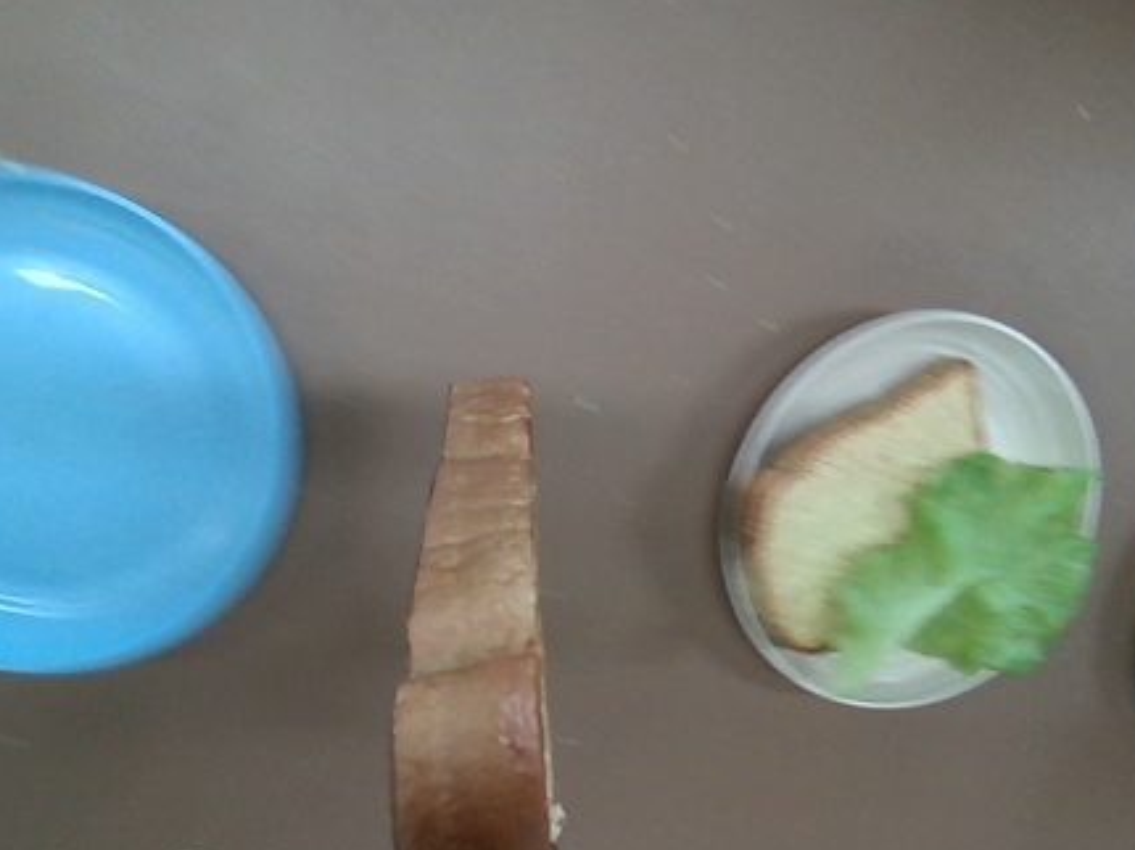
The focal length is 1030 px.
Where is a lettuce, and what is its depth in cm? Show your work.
Location: (983, 579)
Endpoints: (964, 457), (964, 669)
Apparent size = 669 - 457 = 212 px
Actual size: about 10.9 cm
Distance from the camera = focal length * actual size / apparent size = 1030 * 10.9 / 212 = 53.0 cm
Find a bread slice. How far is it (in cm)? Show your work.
Location: (832, 500)
Endpoints: (755, 605), (948, 360)
Apparent size = sqrt((948 - 755)^2 + (605 - 360)^2) = 312 px
Actual size: about 14.9 cm
Distance from the camera = focal length * actual size / apparent size = 1030 * 14.9 / 312 = 49.2 cm
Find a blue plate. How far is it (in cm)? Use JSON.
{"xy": [9, 423], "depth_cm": 40.9}
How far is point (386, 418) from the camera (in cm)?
44.9
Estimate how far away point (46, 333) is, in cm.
40.2
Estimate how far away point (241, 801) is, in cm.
47.9
